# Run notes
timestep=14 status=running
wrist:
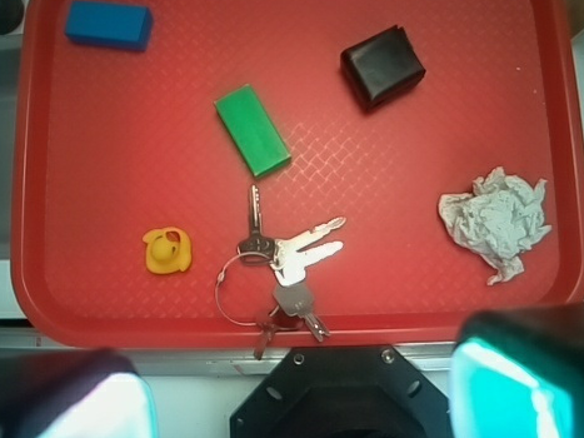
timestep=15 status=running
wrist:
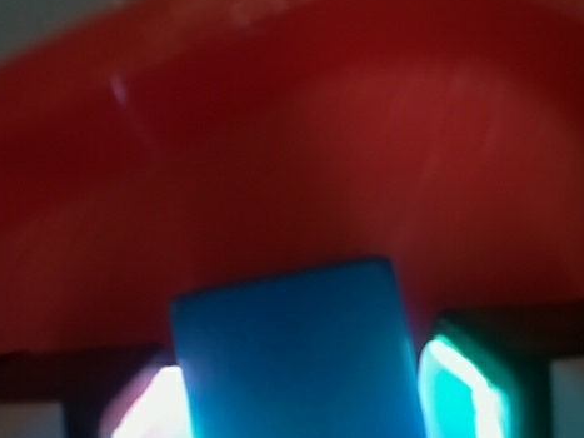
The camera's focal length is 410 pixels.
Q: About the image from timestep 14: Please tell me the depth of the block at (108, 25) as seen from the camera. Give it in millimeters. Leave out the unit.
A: 307
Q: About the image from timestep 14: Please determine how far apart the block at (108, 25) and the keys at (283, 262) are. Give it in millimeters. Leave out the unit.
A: 220
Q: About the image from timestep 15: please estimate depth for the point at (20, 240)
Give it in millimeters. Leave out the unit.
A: 80
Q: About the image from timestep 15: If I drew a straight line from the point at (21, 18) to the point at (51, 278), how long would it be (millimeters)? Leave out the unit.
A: 53
